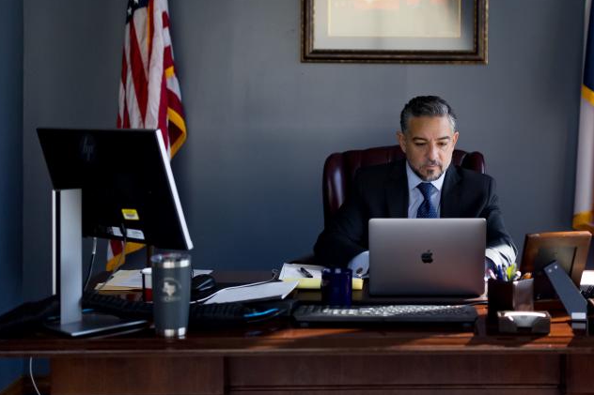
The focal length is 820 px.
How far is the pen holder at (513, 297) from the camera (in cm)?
183.8
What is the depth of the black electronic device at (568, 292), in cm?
189.5
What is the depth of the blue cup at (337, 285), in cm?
198.6
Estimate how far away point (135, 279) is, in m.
2.271
